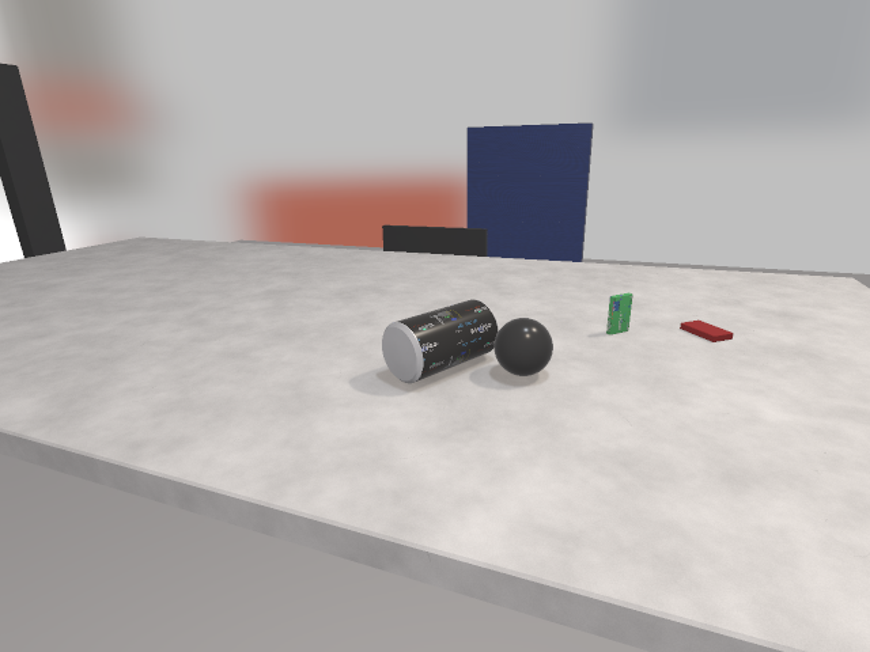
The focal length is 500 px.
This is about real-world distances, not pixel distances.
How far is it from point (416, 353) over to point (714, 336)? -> Approximately 0.381 m.
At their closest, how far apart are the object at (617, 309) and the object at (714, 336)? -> Approximately 0.070 m.
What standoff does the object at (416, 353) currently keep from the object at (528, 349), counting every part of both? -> Approximately 0.011 m.
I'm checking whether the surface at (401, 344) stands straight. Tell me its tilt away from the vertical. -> Approximately 0°.
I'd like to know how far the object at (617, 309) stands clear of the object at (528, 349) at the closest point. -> Approximately 0.141 m.
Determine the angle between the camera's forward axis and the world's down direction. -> Approximately 71°.
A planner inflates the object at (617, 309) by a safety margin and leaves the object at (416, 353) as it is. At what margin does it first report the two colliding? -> Approximately 0.168 m.
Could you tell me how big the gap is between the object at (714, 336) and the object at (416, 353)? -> Approximately 0.268 m.
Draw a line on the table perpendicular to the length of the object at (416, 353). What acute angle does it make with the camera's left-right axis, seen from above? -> Approximately 48°.
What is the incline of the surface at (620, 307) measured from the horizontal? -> Approximately 90°.
